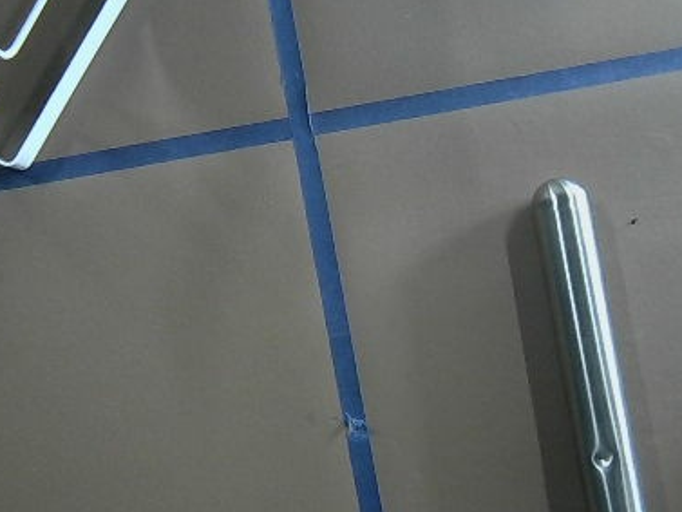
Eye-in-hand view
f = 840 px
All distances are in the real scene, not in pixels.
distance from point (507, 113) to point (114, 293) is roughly 7.4 in
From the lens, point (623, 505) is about 13.5 in away.
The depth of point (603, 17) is 14.5 in.
